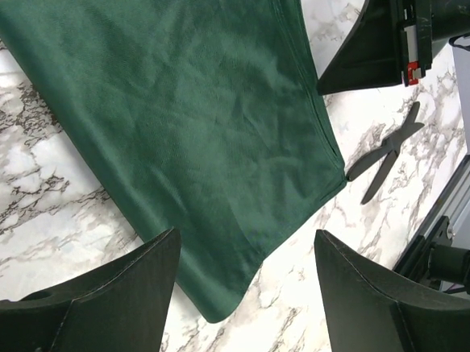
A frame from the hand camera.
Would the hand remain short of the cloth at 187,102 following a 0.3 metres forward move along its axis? No
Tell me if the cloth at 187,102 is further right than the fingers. No
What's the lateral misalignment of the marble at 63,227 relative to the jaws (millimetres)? Approximately 119 millimetres to the left.
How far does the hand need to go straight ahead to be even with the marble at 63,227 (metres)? Around 0.032 metres forward.
